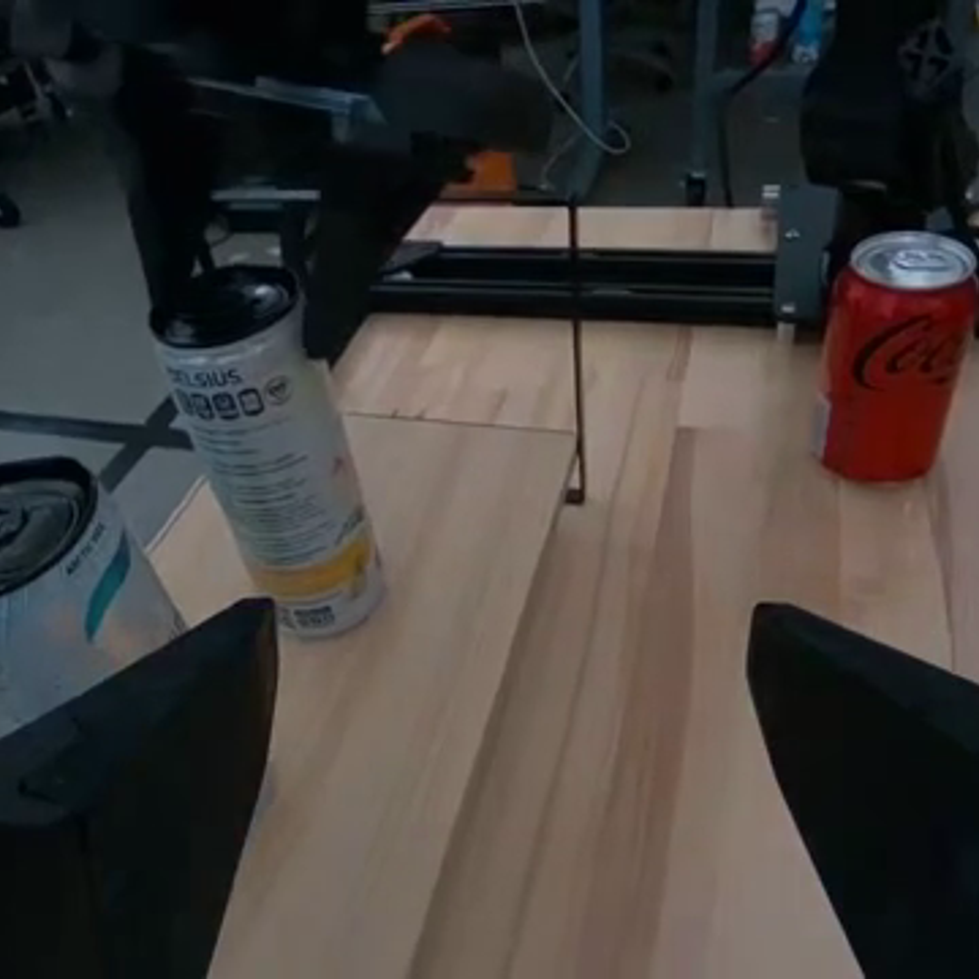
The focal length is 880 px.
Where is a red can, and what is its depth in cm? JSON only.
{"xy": [906, 297], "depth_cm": 40.3}
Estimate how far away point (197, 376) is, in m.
0.289
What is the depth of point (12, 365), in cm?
253.4
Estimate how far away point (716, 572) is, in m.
0.450
